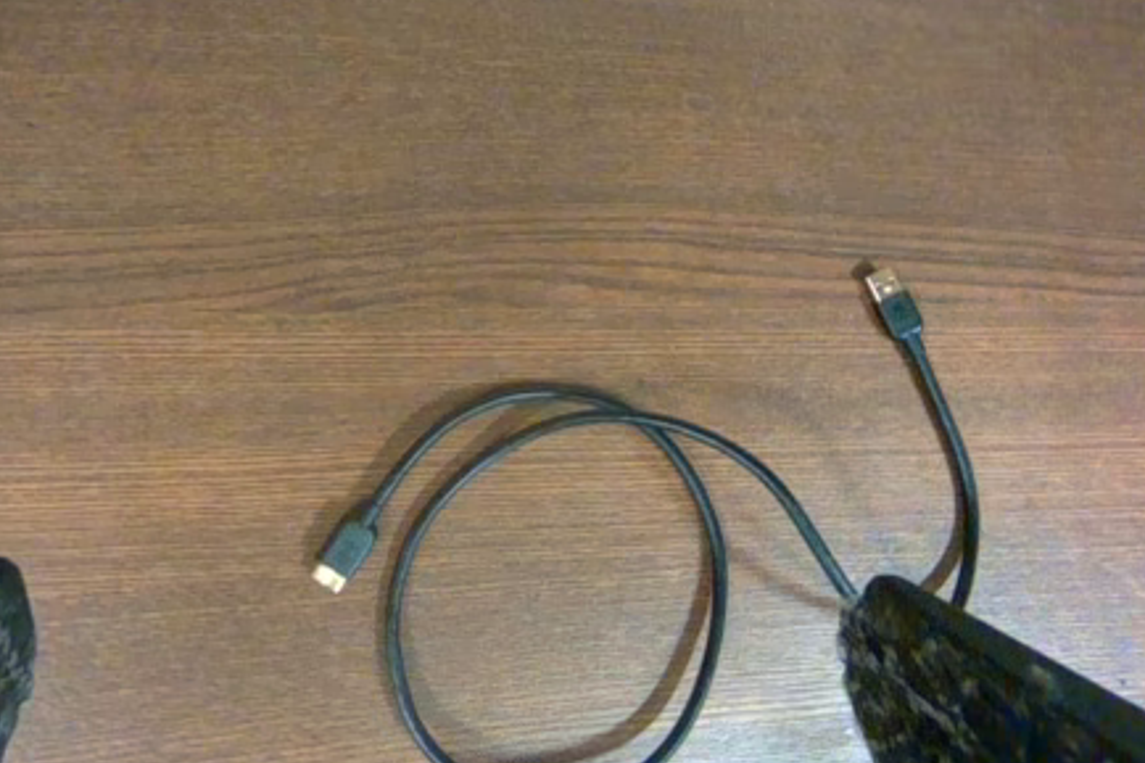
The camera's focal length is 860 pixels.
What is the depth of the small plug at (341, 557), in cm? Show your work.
Physical size ≈ 2.6 cm
Opposite edges: (323, 585), (364, 524)
Size in the image = sqrt((364 - 323)^2 + (585 - 524)^2) = 73 px
Depth = focal length * physical size / size in the image = 860 * 2.6 / 73 = 30.6 cm
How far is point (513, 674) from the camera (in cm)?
32.5
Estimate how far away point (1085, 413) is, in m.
0.395
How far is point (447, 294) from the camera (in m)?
0.350
